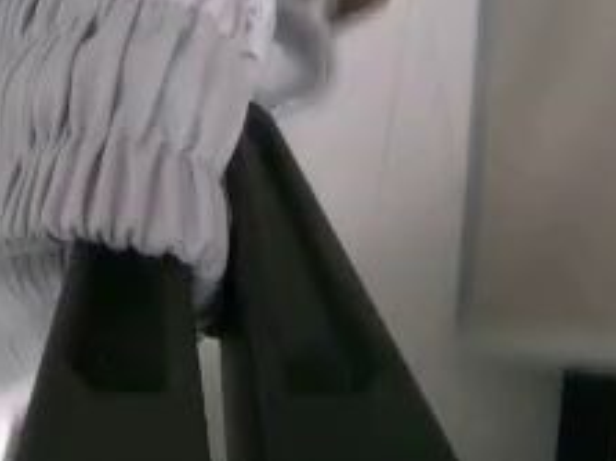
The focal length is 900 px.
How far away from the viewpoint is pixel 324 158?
1135mm

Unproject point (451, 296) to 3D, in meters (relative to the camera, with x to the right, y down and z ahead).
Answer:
(0.179, 0.084, 1.272)

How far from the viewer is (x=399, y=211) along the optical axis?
1220 millimetres

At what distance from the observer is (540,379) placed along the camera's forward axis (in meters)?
1.374

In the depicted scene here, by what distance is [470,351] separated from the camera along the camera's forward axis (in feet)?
4.203

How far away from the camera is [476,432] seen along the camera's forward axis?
128.8 centimetres

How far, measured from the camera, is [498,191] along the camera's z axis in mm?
1261

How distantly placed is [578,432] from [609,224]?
34.1cm

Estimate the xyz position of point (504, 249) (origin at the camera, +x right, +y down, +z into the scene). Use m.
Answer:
(0.240, 0.020, 1.239)

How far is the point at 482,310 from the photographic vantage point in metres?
1.248

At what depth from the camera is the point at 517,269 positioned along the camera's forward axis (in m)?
1.221

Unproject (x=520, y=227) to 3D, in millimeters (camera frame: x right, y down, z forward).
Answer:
(259, -8, 1229)

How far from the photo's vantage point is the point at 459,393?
1.274m
